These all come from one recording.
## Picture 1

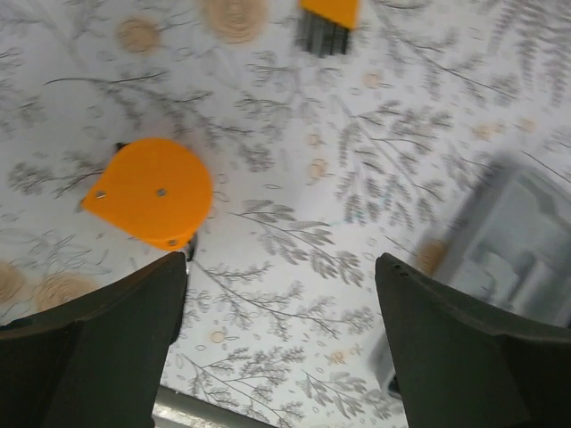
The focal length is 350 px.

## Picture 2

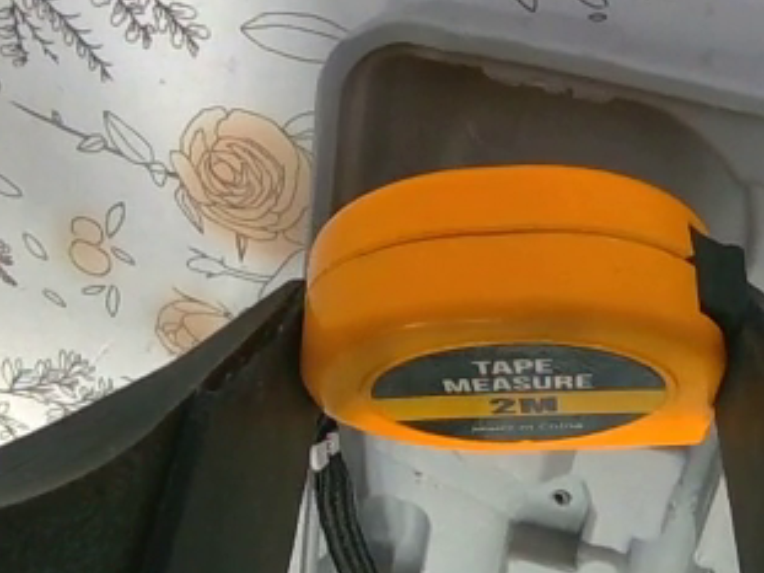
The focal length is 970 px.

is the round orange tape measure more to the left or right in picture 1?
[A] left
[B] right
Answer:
A
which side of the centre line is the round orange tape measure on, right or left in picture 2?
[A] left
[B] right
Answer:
B
